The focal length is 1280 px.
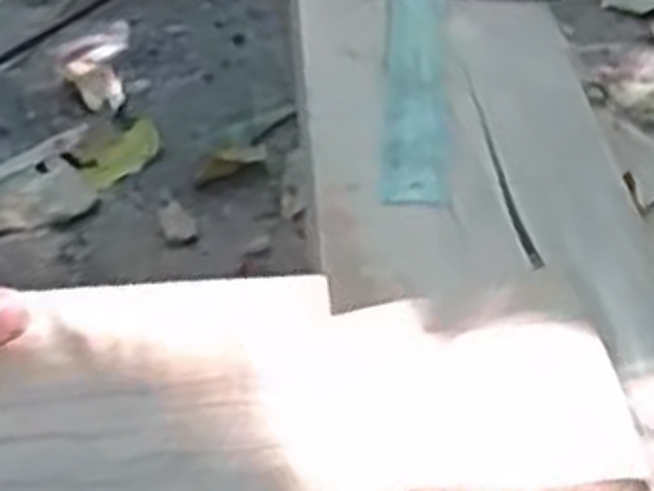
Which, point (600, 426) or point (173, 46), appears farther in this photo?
point (173, 46)

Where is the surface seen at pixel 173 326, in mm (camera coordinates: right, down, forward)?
(-55, 29, 462)

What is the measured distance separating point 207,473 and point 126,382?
2.02 inches

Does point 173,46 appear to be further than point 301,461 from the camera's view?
Yes

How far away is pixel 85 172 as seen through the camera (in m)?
1.298

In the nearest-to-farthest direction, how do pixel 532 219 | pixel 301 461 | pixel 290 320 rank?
pixel 301 461, pixel 290 320, pixel 532 219

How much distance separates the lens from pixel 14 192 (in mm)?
1261

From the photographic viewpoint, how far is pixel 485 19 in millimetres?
860

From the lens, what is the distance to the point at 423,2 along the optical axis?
2.894 feet

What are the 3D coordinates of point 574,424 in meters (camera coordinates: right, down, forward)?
(0.082, 0.059, 0.419)

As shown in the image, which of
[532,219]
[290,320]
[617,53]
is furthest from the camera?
[617,53]

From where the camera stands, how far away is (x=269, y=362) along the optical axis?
0.447 m

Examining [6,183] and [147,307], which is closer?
[147,307]

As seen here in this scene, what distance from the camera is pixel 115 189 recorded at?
4.248 ft

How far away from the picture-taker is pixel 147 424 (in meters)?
0.426

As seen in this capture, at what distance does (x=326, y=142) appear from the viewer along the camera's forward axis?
0.735 meters

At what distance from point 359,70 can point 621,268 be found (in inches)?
9.83

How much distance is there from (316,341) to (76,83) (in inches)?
41.33

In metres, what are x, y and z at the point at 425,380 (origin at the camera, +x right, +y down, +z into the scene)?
(0.034, 0.047, 0.438)

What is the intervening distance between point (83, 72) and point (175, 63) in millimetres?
117

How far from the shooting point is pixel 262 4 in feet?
5.486

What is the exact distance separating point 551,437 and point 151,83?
1127 millimetres

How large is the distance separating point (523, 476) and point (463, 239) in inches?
10.95
